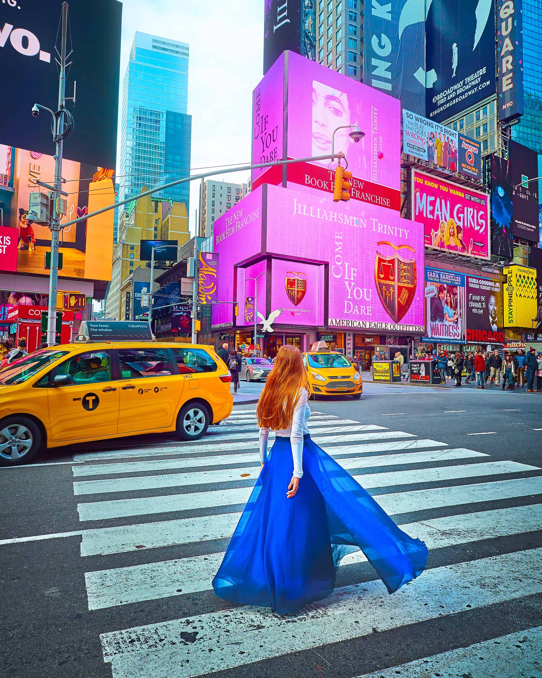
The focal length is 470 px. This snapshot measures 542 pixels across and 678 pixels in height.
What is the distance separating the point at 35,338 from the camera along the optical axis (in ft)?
63.0

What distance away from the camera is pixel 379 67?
7269 centimetres

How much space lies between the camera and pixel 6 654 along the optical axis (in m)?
2.47

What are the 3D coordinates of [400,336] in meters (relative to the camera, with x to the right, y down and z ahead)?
(16.43, -0.26, 59.62)

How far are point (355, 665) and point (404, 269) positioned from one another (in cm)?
5929

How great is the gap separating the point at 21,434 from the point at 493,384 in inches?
1163

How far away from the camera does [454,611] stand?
2.94 metres

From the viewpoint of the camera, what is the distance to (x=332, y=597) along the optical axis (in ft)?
10.3

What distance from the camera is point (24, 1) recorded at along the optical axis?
3322 cm

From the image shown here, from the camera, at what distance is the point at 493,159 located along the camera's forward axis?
75000 mm

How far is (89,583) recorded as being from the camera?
3295 mm

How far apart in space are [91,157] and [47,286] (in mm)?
10535

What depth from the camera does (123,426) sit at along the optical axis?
7.67 meters

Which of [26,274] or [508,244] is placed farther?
[508,244]

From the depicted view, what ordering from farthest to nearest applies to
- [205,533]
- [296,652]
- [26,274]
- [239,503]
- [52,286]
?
[26,274] → [52,286] → [239,503] → [205,533] → [296,652]

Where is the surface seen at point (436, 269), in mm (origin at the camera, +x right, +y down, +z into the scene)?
(22801, -9484, 64625)

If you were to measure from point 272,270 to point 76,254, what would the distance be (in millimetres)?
20279

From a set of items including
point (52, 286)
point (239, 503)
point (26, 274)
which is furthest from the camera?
point (26, 274)

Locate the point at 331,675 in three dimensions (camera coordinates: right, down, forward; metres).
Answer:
(0.30, 1.67, 2.34)

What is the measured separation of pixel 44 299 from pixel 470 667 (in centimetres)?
3768

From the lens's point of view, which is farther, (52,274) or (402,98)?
(402,98)

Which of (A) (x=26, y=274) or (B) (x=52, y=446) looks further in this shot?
(A) (x=26, y=274)

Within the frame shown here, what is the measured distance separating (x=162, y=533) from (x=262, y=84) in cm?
6086
